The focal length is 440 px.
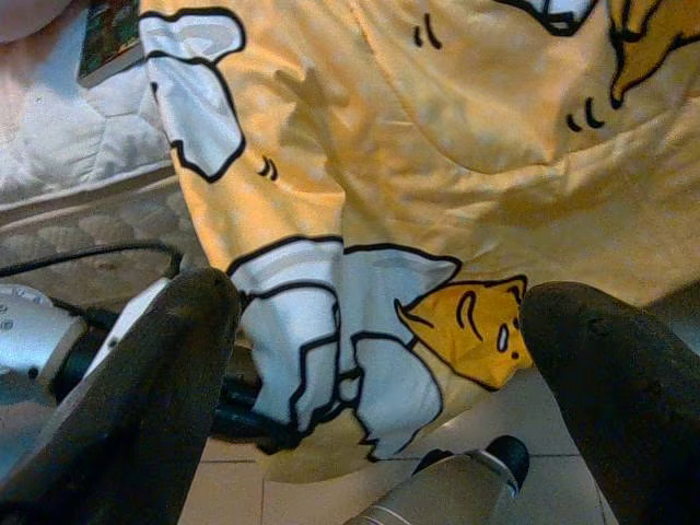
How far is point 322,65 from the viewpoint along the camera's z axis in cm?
32.0

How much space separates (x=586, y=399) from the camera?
3.14 inches

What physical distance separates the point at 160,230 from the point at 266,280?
1.139ft

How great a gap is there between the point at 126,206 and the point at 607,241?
50.9 cm

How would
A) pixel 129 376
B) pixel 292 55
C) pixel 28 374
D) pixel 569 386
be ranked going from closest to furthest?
pixel 129 376
pixel 569 386
pixel 28 374
pixel 292 55

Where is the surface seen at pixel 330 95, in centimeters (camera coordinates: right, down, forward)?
(-1.3, -12.0, 32.2)

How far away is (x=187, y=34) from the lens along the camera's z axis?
332 mm

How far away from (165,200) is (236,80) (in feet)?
0.79

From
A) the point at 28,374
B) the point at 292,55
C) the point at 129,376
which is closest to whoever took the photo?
the point at 129,376

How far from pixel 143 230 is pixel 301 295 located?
1.241ft

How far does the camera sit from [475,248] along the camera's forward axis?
14.68 inches

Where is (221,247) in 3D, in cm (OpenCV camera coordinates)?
(-8.2, -0.9, 28.7)

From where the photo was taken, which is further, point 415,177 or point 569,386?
point 415,177

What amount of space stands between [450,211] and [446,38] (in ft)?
0.41

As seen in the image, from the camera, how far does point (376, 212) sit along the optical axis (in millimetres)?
358

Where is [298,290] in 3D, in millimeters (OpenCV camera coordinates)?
(-31, 18, 274)

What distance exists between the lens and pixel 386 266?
377 mm

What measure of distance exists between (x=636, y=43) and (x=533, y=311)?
299 millimetres

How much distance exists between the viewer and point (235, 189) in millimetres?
302

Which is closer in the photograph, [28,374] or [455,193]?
[28,374]

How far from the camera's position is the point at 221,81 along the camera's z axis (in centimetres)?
31.8

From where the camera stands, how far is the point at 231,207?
299mm

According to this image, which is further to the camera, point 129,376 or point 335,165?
point 335,165
